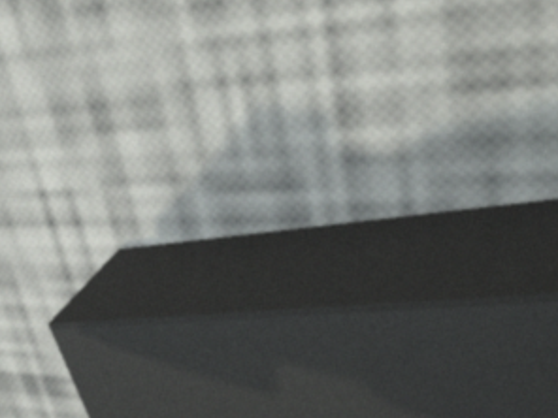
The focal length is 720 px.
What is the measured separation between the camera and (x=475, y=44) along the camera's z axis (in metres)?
0.11

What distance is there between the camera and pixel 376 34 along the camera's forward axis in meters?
0.11

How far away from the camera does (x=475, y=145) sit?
0.12 m

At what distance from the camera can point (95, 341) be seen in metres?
0.12

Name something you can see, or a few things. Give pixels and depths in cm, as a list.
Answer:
- box [379, 390]: 10.7 cm

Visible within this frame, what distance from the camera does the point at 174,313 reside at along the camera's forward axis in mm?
114

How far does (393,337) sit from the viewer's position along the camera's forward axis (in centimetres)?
10.2
